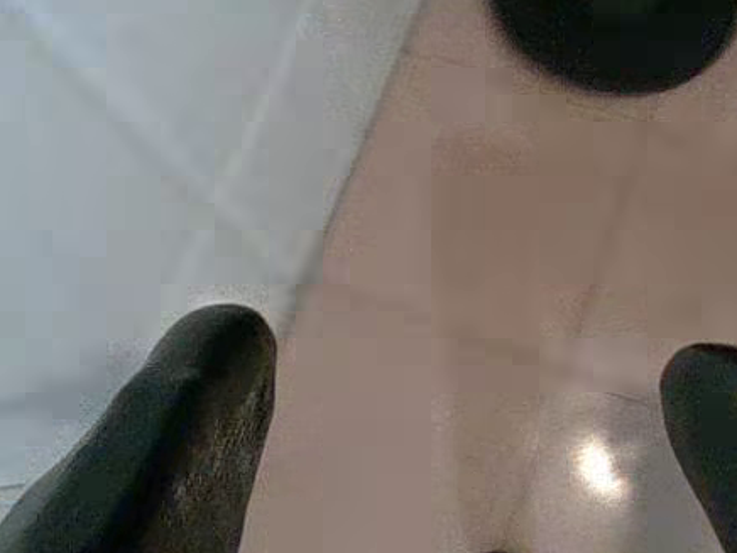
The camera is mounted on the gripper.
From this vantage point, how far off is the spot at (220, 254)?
509 mm

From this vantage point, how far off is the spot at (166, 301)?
458 mm

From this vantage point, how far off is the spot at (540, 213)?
751 mm

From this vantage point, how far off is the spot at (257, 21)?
442 mm

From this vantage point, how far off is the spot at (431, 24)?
807 mm

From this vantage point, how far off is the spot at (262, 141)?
509 mm

